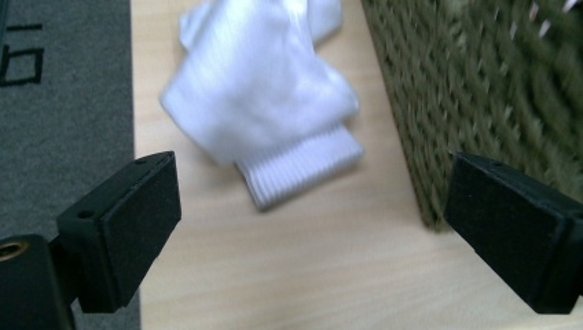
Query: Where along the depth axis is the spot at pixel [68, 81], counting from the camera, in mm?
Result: 857 mm
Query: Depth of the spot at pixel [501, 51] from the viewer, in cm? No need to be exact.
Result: 12 cm
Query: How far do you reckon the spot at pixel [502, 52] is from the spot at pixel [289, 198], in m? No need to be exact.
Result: 0.12 m
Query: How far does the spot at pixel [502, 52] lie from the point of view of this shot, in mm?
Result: 116 mm
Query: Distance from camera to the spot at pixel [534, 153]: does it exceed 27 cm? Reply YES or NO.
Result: NO
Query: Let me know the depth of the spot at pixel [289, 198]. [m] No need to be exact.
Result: 0.18 m
